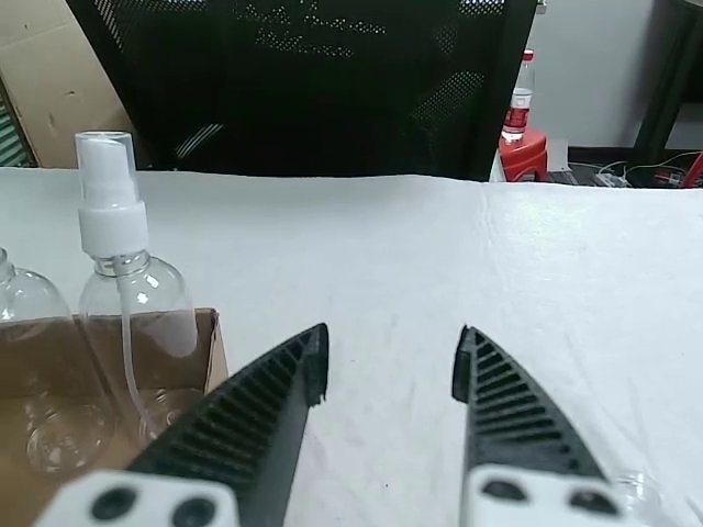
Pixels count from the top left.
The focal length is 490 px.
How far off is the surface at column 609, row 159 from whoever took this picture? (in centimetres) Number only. 198.5
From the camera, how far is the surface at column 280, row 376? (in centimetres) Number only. 11.3
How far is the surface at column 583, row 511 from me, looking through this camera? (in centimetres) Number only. 7.2
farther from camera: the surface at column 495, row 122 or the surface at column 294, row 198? surface at column 495, row 122
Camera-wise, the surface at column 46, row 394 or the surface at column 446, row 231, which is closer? surface at column 46, row 394
